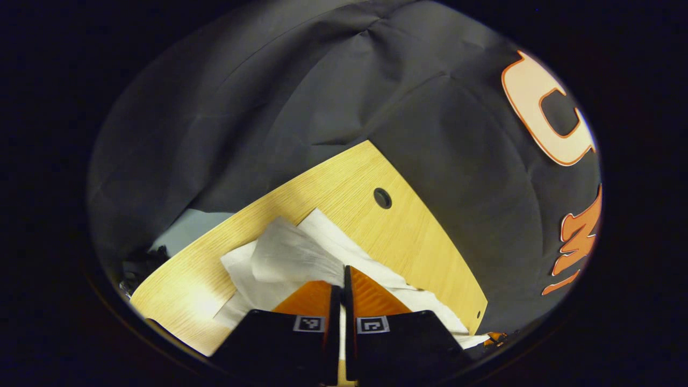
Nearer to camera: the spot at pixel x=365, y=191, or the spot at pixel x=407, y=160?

the spot at pixel x=365, y=191

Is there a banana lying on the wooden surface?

No, there is not.

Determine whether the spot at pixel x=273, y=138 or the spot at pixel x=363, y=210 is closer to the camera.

the spot at pixel x=363, y=210

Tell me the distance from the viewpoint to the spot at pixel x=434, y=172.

16.9 inches

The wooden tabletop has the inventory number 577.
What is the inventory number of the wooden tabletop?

577

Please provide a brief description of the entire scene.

A wide-angle view shows a light wood-grained surface with white cloth-like material lying across it, near a gripper with orange and black parts. Dark, creased material fills much of the background, and large pale and orange lettering appears on the right.

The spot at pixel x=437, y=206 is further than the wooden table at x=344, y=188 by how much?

5.4 inches

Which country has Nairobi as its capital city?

Nairobi is the capital city of Kenya.

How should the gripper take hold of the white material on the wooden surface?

It should pinch a raised fold gently and lift slowly so that the material does not snag or slip.

